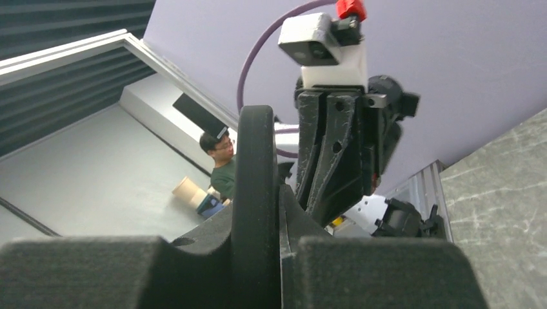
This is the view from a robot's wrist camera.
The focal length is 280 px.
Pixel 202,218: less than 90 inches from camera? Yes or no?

no

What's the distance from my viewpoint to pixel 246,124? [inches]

3.8 inches

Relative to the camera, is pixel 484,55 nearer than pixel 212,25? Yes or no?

yes

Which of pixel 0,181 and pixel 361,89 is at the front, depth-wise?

pixel 361,89

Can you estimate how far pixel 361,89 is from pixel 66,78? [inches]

132.1 inches

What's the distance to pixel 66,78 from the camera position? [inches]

106.8 inches

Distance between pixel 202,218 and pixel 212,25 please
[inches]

104.8 inches

